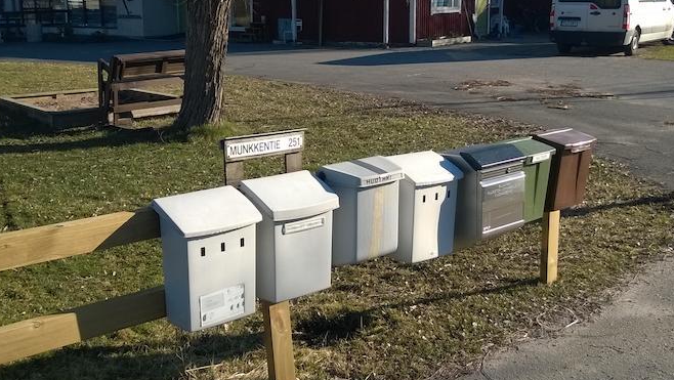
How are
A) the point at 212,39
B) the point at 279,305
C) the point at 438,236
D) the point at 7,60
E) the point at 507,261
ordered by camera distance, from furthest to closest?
the point at 7,60 > the point at 212,39 > the point at 507,261 > the point at 438,236 > the point at 279,305

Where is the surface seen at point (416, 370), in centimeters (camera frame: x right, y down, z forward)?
(40, 92, 409)

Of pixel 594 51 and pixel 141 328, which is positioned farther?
pixel 594 51

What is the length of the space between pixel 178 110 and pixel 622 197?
19.9ft

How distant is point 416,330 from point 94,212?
332 centimetres

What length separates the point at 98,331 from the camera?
11.1 feet

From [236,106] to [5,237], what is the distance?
9.29 m

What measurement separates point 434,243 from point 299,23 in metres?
21.5

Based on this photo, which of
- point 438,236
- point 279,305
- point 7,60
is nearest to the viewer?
point 279,305

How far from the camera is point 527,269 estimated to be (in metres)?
5.56

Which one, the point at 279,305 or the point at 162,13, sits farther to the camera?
the point at 162,13

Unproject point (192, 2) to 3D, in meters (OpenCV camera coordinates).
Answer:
(-1.71, -2.22, 9.16)

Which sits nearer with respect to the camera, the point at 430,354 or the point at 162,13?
the point at 430,354

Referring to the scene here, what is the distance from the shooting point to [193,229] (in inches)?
127

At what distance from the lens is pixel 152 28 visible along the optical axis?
27103mm

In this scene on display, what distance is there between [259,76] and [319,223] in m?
13.3

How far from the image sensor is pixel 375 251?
404cm

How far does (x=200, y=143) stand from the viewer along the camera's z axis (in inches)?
363

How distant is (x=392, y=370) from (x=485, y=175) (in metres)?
1.21

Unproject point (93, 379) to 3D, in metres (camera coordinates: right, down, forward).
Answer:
(-1.21, 0.94, 3.90)

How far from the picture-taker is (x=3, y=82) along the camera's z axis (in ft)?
48.5

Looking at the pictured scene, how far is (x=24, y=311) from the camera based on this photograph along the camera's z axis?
15.5 feet

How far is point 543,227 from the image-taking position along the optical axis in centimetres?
515
